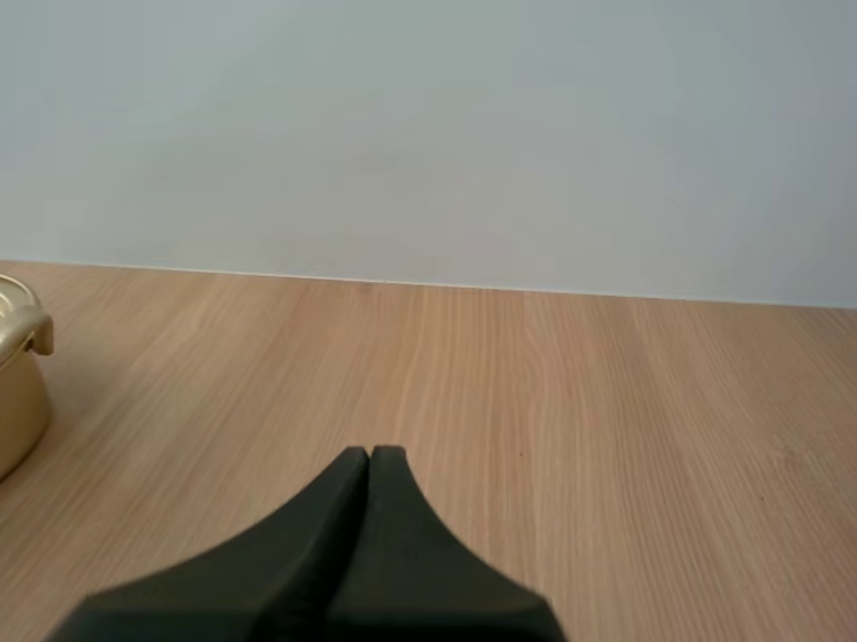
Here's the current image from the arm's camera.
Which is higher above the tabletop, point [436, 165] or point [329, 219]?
Point [436, 165].
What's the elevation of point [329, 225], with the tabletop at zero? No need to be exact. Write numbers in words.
Five centimetres.
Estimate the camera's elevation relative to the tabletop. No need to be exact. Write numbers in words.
Twenty-two centimetres.
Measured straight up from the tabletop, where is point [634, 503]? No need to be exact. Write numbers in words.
Zero centimetres.
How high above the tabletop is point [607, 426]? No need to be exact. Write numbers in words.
Zero centimetres.
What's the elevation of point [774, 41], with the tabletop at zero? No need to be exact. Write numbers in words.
Nineteen centimetres.
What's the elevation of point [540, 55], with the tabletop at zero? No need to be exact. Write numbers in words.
Eighteen centimetres.
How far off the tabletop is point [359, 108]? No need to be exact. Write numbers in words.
Fourteen centimetres.
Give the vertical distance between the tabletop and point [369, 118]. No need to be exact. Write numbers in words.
Thirteen centimetres.
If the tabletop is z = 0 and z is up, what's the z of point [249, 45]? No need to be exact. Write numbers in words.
Eighteen centimetres.
